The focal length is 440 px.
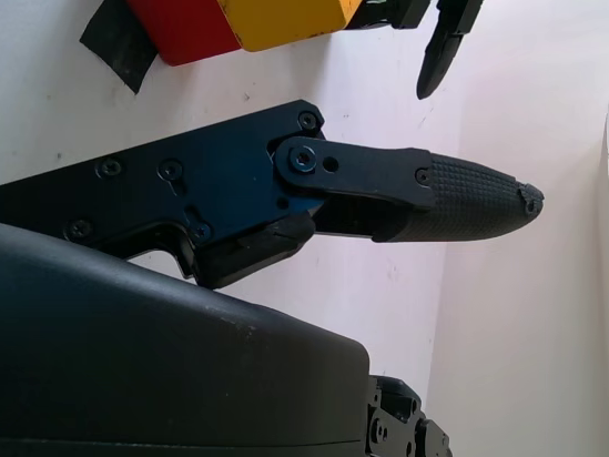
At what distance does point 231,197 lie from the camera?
0.279ft

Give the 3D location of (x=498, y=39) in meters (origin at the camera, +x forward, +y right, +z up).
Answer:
(0.858, 0.391, 0.381)

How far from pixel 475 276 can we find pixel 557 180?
0.21 m

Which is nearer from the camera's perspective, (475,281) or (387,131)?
(387,131)

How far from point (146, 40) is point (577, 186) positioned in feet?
2.36

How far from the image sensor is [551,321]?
25.23 inches

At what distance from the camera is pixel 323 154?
0.09 meters

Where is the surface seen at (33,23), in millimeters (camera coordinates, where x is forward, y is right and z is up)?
(154, -91, 69)

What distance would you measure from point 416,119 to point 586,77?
18.32 inches

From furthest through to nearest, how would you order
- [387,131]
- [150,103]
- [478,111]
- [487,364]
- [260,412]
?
[478,111] → [487,364] → [387,131] → [150,103] → [260,412]

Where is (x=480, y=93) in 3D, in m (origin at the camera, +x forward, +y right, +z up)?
(0.830, 0.343, 0.262)

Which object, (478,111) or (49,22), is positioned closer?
(49,22)

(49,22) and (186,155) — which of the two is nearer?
(186,155)

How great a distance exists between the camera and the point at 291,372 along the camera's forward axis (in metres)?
0.08

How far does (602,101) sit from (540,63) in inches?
5.44

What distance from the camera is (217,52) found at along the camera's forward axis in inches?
7.30

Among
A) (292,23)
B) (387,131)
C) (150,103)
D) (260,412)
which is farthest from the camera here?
(387,131)

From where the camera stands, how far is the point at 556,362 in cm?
61.8

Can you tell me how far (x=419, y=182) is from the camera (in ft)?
0.31

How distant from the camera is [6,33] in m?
0.15

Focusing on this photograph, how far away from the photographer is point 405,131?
470 mm

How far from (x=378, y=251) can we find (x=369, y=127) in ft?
0.38

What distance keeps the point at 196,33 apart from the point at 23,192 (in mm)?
130
